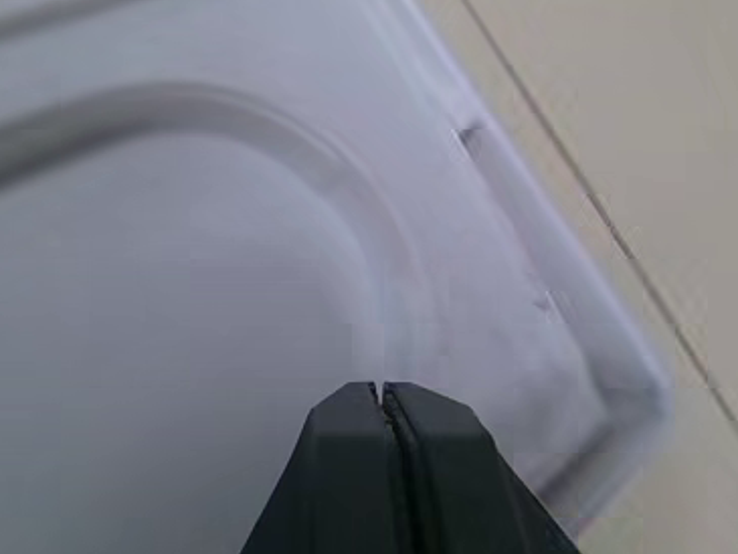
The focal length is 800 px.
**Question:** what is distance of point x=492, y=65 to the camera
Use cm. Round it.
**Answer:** 17cm

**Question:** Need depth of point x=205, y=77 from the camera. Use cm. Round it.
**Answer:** 12cm

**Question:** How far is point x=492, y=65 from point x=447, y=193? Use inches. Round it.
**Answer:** 2in

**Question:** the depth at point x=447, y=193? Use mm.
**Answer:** 131mm

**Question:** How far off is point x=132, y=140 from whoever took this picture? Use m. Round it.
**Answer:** 0.11m

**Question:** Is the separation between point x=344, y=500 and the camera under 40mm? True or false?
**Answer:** False

